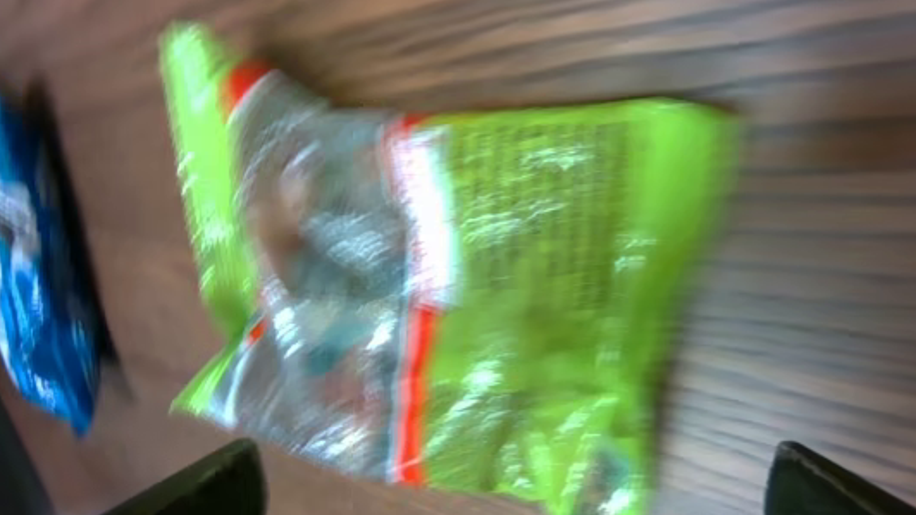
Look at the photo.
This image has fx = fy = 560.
1. The blue Oreo packet at (42,304) is how far from the camera?
About 28.1cm.
2. The green packet at (446,257) is how far from the camera?
About 15.5cm.
3. how do i move the hand so it points straight at the green packet at (446,257), left/right and up/down
Left: 1.9cm / up: 0.9cm.
4. Which way, and how far, should the hand shift sideways to be centered on the blue Oreo packet at (42,304)?
Left: 24.1cm.
